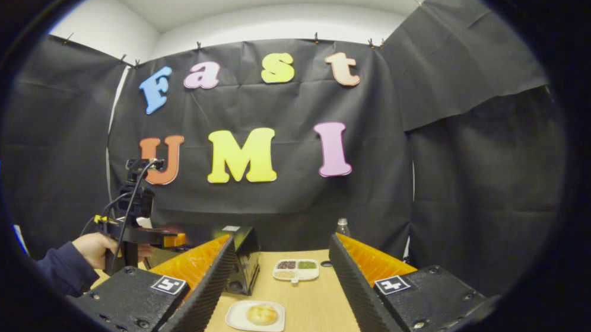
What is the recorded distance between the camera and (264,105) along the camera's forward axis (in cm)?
97.0

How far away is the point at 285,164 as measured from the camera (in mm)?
926

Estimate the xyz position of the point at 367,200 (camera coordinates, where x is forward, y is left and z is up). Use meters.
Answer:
(0.905, -0.367, -0.197)

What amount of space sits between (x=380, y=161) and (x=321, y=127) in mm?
369

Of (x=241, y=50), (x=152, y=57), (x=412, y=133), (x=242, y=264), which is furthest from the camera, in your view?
(x=152, y=57)

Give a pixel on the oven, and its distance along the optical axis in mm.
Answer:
(241, 255), 419 mm

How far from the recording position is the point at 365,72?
99.4 cm

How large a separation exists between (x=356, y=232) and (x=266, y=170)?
58.6cm

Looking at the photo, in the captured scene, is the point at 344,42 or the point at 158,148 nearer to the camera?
the point at 158,148

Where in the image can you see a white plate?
(256, 316)

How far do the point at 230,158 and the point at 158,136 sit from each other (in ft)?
1.62

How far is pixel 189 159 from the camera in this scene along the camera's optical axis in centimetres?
89.1

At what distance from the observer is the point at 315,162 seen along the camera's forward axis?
36.12 inches

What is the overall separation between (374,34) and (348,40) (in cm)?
36.6

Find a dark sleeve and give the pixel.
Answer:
(60,264)

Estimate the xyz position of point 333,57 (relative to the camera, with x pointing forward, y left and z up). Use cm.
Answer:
(101.1, -25.8, 79.0)

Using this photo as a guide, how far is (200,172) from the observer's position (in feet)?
2.92

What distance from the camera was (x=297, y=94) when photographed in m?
0.98

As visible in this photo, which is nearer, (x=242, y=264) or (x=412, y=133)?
(x=242, y=264)

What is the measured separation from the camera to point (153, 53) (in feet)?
3.59
